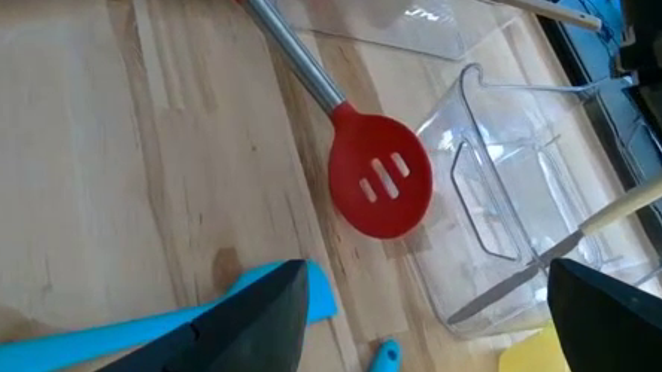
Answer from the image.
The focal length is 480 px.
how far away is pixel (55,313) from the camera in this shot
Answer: About 23.9 centimeters from the camera.
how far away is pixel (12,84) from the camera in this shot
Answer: About 27.8 centimeters from the camera.
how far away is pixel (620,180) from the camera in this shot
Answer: About 53.8 centimeters from the camera.
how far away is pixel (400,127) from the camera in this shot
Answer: About 32.4 centimeters from the camera.
